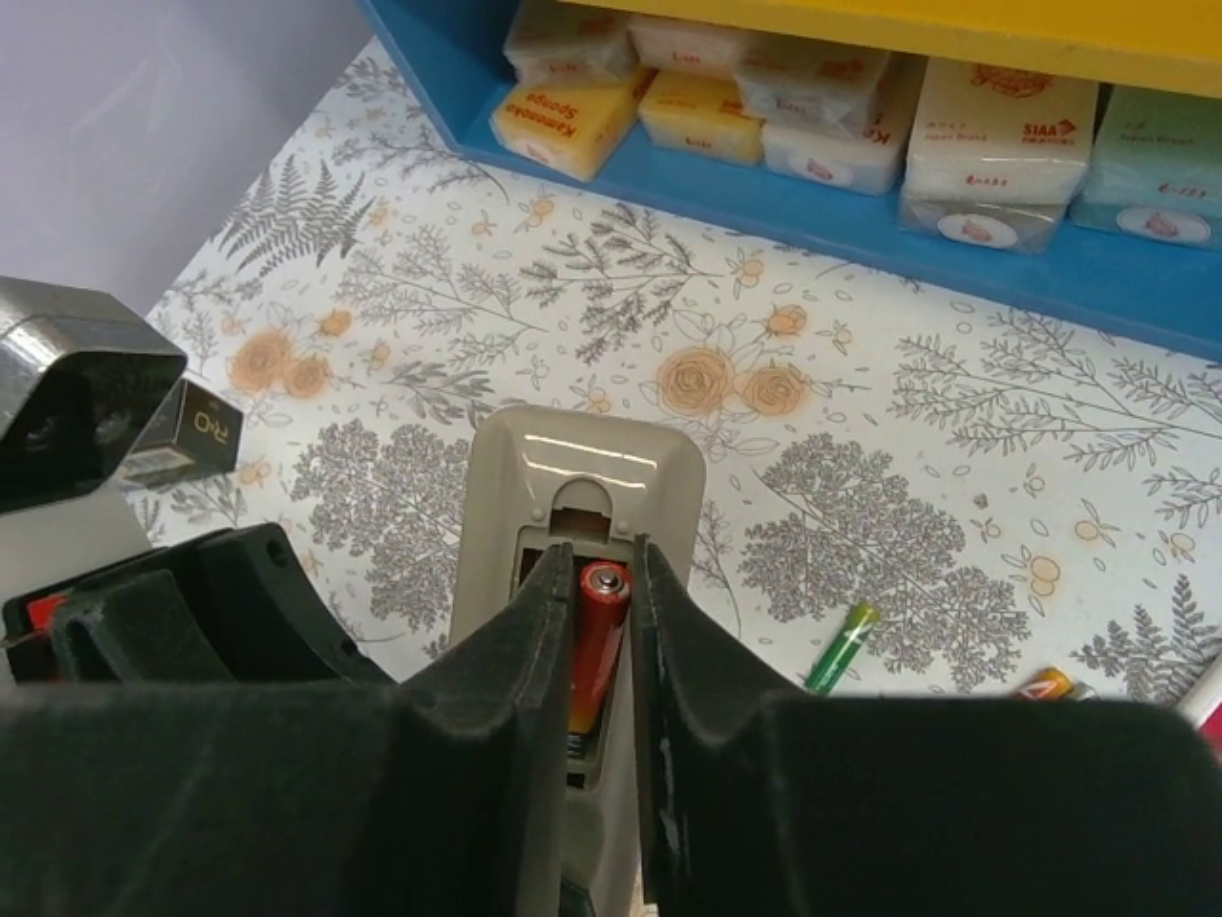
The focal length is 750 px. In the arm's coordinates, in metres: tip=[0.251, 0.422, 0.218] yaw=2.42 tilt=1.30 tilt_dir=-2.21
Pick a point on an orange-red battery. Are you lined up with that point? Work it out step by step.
Orange-red battery: pixel (604, 591)
Spot straight below the gripper: (604, 563)
Gap right in the picture ≈ 0.004 m
Gap up in the picture ≈ -0.009 m
Picture right, in the arm's axes = (cos(yaw), sin(yaw)) = (cos(2.42), sin(2.42)) = (-0.751, 0.661)
Picture up, in the arm's axes = (-sin(yaw), cos(yaw)) = (-0.661, -0.751)
Move = gap right × picture right + gap up × picture up = 0.004 × (-0.751, 0.661) + (-0.009) × (-0.661, -0.751) = (0.003, 0.009) m
New position = tip + move = (0.251, 0.422) + (0.003, 0.009) = (0.254, 0.431) m
Distance to move = √(0.003² + 0.009²) = 0.009 m
Lined up (within 0.02 m)? 0.009 < 0.02, so yes
